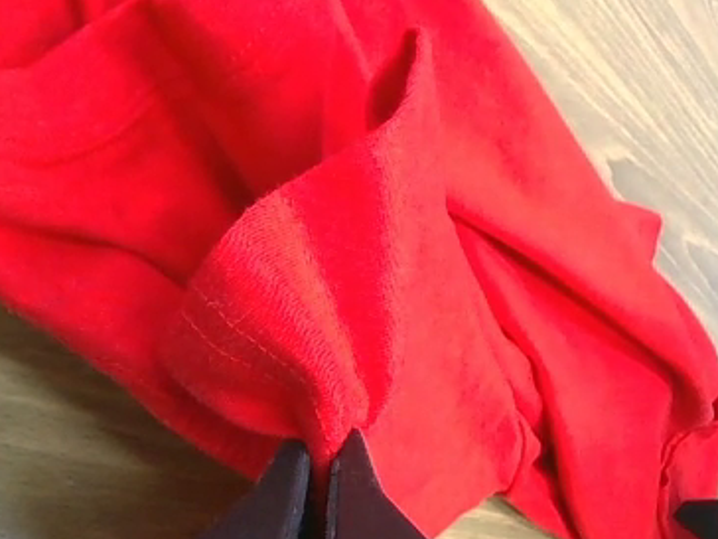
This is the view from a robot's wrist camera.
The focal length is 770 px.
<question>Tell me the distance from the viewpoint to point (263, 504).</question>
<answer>10.0 cm</answer>
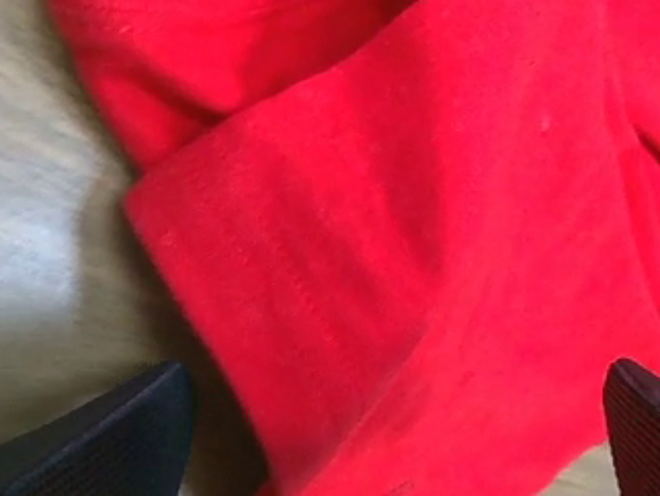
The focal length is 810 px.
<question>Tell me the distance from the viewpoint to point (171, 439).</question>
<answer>14.1 cm</answer>
